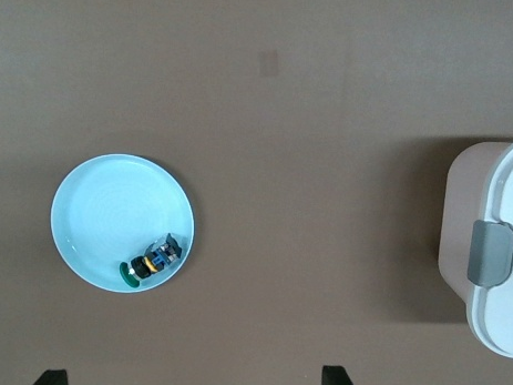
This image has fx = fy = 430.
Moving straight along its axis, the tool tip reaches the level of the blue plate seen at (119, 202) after 0.401 meters.
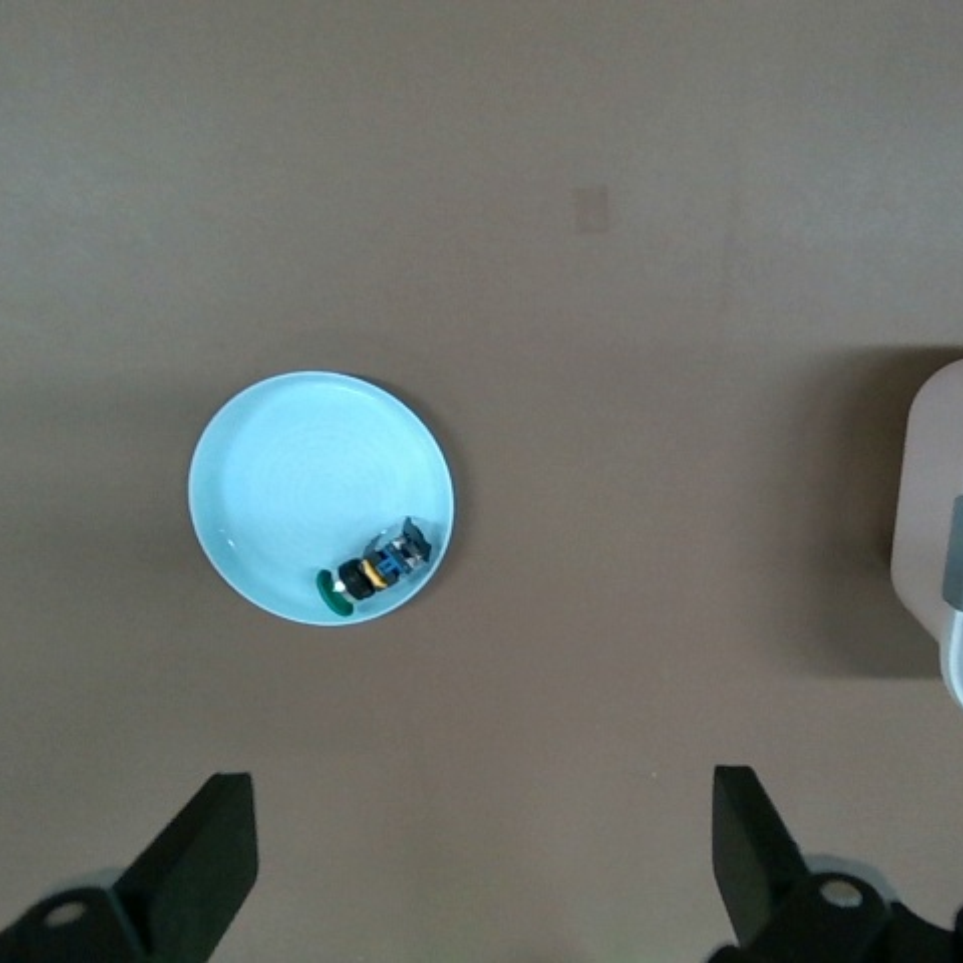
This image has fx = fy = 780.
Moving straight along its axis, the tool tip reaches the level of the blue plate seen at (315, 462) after 0.395 meters.
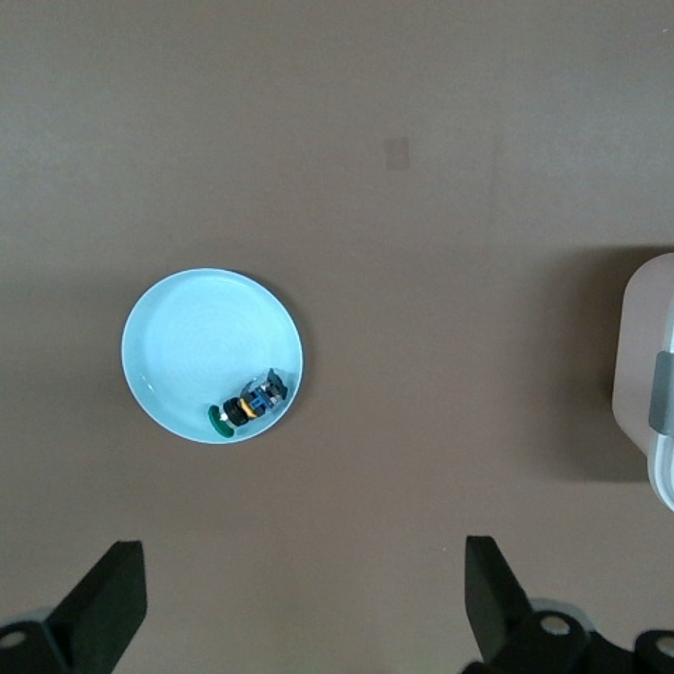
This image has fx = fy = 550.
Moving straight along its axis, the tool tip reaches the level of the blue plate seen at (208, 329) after 0.402 meters.
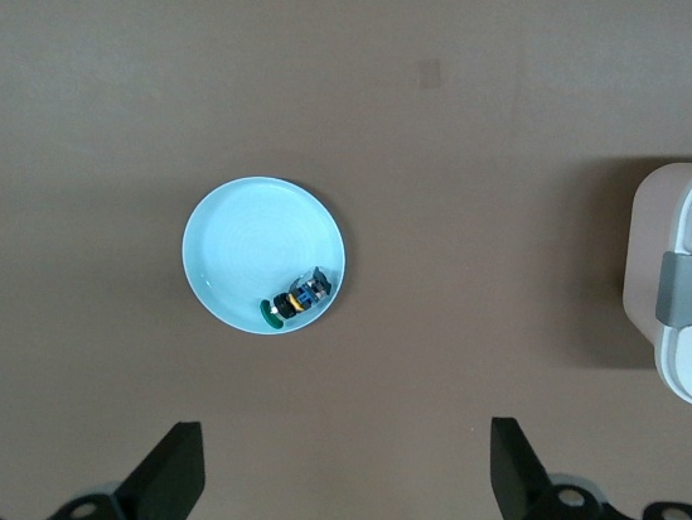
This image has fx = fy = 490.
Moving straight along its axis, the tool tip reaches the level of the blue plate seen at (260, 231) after 0.402 meters.
